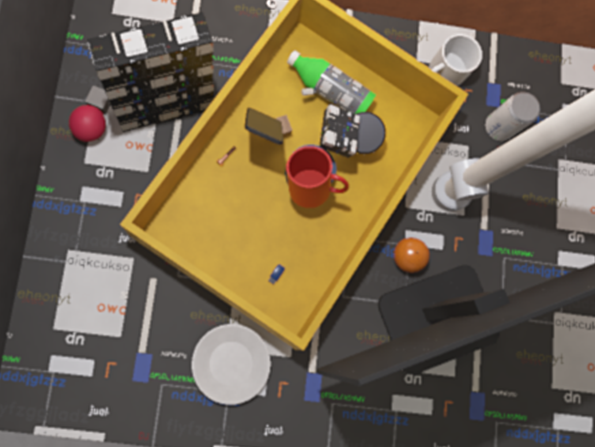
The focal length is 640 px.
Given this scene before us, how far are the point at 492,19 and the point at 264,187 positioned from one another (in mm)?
898

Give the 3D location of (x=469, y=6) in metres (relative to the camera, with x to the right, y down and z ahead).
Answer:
(0.457, -0.580, 1.721)

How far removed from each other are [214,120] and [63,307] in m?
0.466

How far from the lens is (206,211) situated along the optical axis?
129.6 cm

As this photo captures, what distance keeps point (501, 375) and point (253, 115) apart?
0.721 metres

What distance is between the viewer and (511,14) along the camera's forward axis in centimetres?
173.9

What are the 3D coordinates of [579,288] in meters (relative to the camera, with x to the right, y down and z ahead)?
(0.397, 0.091, 0.916)

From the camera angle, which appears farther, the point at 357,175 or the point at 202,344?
the point at 357,175

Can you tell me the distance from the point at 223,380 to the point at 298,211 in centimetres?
36.7

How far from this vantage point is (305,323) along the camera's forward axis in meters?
1.253

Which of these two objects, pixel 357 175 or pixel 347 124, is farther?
pixel 357 175

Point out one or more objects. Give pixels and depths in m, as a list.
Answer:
- mug (312, 172): 1.280 m
- box (339, 131): 1.231 m

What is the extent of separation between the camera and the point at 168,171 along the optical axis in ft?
3.881

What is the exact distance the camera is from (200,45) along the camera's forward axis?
3.428 ft

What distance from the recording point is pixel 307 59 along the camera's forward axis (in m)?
1.329

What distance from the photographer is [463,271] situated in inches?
52.40

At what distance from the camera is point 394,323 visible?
4.243ft
